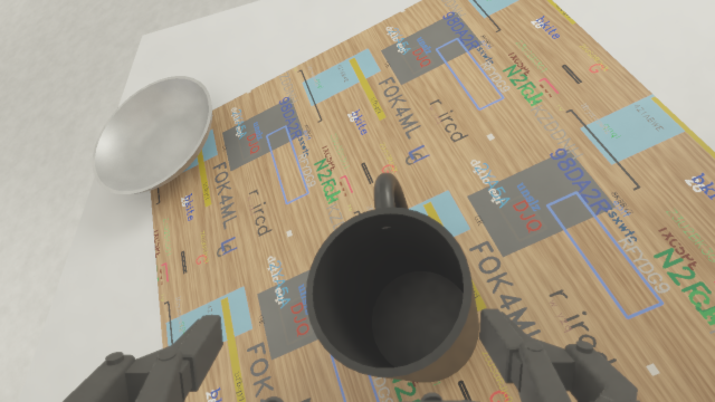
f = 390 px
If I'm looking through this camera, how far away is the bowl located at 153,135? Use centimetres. 37.9
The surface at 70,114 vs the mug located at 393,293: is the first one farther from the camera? Yes
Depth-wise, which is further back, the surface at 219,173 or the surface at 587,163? surface at 219,173
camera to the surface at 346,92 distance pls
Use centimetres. 33.4
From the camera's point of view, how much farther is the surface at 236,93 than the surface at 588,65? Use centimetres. 10.1
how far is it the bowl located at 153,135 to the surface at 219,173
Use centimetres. 9.8
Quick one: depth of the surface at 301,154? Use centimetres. 31.9
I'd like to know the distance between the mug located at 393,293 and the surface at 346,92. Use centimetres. 17.8
